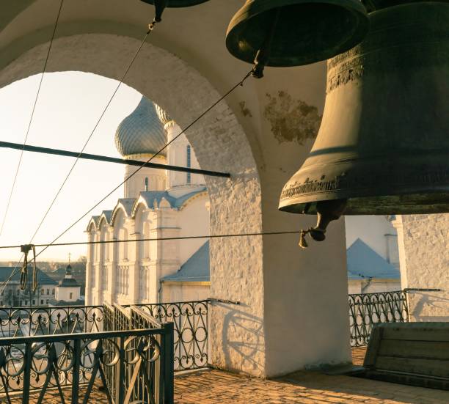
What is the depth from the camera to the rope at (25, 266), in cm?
356.1
